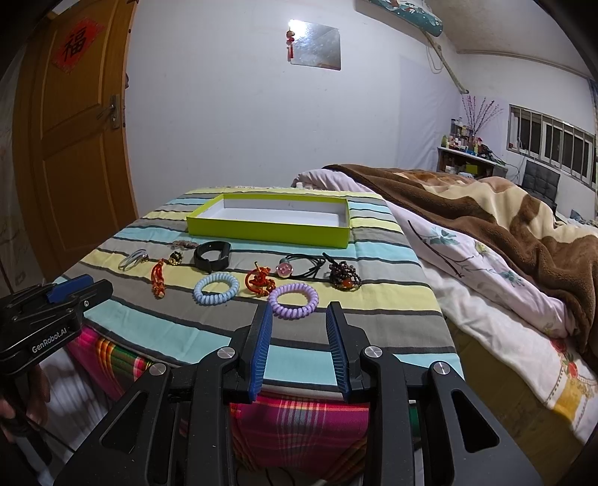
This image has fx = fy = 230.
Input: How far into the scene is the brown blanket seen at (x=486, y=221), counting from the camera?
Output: 0.560 metres.
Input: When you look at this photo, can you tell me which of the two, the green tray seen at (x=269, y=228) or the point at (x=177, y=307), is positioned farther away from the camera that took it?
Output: The green tray seen at (x=269, y=228).
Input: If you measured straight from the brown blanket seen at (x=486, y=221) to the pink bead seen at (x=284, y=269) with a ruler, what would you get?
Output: 0.701 metres.
